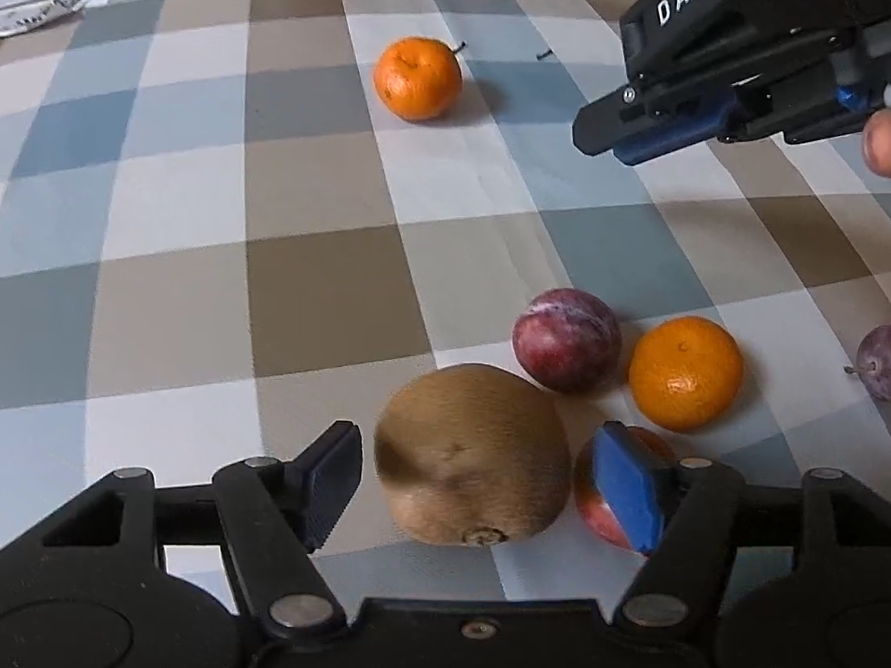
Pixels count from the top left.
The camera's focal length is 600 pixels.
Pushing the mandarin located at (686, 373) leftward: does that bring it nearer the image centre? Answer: yes
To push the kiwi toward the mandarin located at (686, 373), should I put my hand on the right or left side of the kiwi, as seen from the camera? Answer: left
